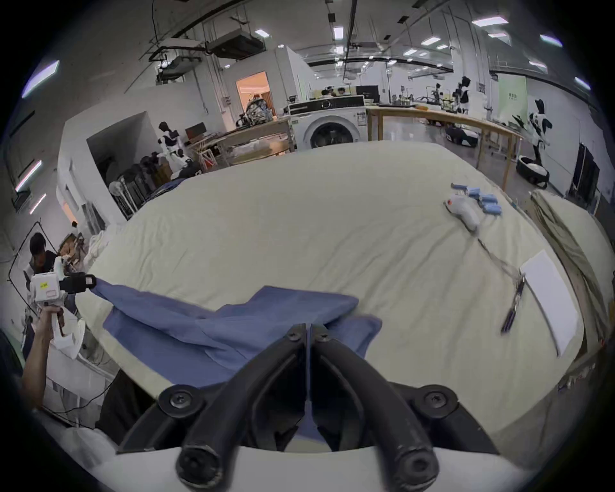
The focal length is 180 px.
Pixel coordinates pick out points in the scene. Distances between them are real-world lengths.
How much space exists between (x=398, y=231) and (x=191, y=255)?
19.94 inches

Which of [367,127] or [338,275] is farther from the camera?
[367,127]

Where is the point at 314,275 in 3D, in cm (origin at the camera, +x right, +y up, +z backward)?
(1.2, -5.1, -31.0)

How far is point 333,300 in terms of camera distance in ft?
0.843

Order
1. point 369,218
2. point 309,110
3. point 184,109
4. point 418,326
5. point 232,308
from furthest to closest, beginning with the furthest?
point 184,109, point 309,110, point 369,218, point 232,308, point 418,326

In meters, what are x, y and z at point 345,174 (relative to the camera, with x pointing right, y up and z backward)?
(0.128, 0.243, -0.580)

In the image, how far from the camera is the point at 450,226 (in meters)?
0.319

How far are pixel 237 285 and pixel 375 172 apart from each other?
53.7 centimetres

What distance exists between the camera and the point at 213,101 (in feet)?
13.391

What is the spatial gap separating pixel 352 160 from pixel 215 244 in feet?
1.944

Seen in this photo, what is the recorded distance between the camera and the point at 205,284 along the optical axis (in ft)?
1.121

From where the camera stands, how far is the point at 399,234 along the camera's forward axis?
13.23 inches

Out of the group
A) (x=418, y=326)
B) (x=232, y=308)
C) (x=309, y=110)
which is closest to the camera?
(x=418, y=326)

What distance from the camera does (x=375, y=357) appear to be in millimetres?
195

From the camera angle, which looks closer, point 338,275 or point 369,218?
point 338,275

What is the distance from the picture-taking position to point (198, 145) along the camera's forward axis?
366.3 cm

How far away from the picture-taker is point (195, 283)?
0.349m

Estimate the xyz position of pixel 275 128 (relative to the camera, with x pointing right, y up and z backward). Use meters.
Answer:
(-0.284, 1.041, -1.390)

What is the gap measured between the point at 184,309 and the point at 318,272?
0.914 ft

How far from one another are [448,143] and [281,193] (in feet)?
14.222

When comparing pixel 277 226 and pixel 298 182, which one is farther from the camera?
pixel 298 182

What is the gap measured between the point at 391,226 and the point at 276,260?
0.248 meters

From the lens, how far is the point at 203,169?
364.5 centimetres
